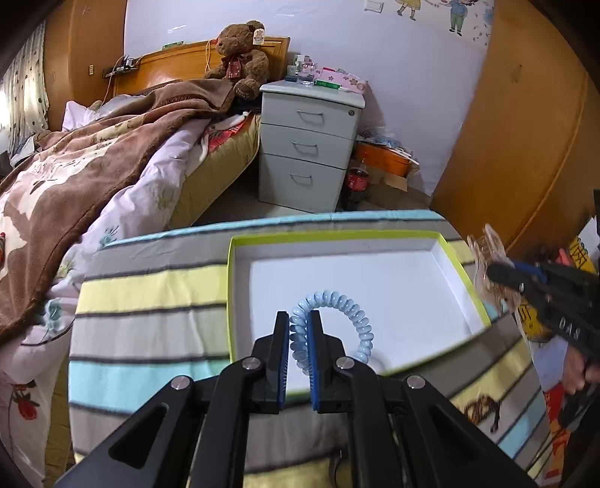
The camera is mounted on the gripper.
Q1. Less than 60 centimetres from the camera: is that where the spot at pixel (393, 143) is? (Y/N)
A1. N

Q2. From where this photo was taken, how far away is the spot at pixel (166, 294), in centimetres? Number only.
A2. 20.5

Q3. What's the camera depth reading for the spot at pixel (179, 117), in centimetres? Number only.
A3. 54.5

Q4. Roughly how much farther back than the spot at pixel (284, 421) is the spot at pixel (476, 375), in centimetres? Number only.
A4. 3.0

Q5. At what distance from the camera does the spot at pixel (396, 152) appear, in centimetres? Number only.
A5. 101.3

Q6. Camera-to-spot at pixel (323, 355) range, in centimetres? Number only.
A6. 8.8

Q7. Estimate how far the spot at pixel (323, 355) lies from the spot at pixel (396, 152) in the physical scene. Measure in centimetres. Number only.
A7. 119.8

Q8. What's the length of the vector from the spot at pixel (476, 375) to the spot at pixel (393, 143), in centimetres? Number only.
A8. 120.3

